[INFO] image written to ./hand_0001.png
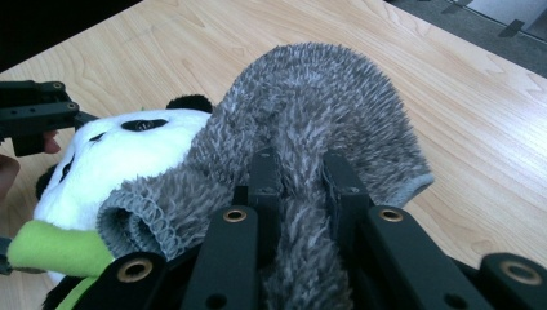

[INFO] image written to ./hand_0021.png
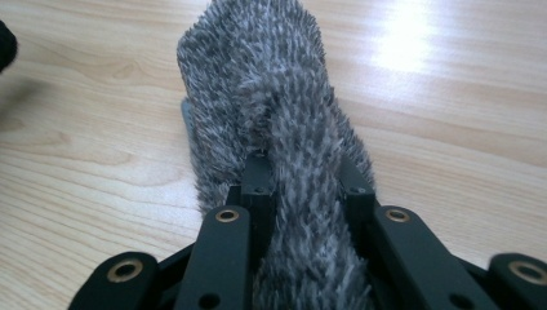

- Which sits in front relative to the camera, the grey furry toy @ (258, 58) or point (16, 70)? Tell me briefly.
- The grey furry toy @ (258, 58) is nearer.
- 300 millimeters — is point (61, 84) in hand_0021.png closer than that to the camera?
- Yes
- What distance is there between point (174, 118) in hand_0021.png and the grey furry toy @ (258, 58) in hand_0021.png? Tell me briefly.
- That's roughly 81 millimeters.
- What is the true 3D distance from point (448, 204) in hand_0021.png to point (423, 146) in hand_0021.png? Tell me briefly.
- Looks like 31 millimeters.
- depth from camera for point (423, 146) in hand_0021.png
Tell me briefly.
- About 142 millimeters.
